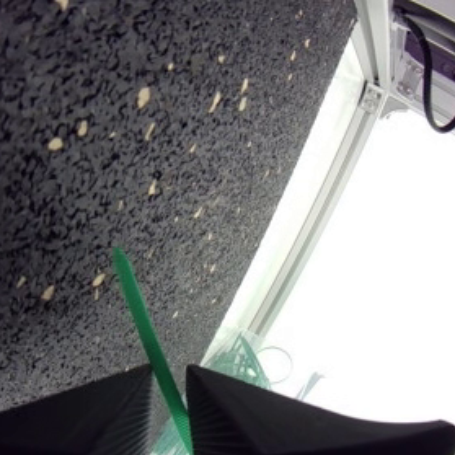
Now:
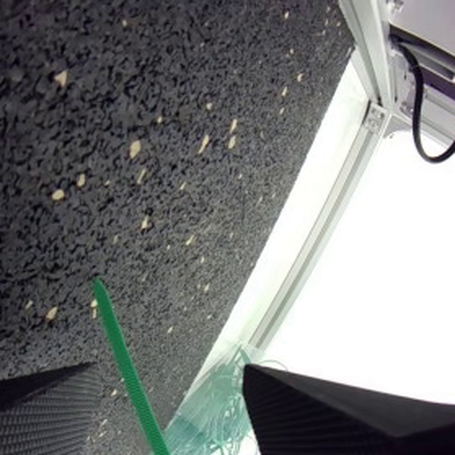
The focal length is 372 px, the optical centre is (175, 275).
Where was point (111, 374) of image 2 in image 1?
[114, 364]
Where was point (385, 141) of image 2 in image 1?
[382, 121]
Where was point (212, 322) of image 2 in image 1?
[217, 306]
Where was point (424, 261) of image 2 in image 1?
[425, 243]
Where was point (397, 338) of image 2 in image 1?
[398, 321]
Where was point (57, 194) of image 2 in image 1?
[55, 144]
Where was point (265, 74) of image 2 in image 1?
[275, 33]
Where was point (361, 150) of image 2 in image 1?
[358, 131]
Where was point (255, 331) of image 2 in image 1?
[254, 317]
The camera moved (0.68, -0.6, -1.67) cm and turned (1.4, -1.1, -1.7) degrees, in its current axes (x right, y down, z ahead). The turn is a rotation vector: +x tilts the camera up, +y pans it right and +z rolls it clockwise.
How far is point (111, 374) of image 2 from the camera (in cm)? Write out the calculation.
In image 1: (114, 364)
Lens distortion: small
Without the rotation = (114, 364) rotated by (-1.4, 1.1, 1.7) degrees = (118, 372)
Parallax in x = 118 - 111 = 7 px, too small to triangulate
Depth: about 18.6 cm
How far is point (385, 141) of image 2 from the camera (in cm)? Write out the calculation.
In image 1: (382, 121)
Lens distortion: too large to triangulate
Depth: about 53.2 cm
